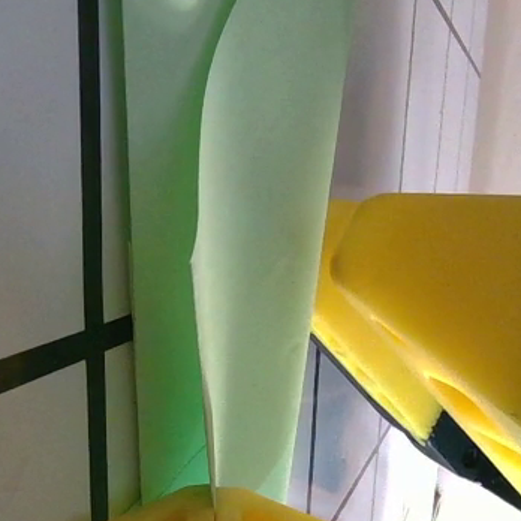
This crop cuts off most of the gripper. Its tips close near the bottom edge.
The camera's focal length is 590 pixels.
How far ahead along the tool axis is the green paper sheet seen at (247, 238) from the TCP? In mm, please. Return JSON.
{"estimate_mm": 24}
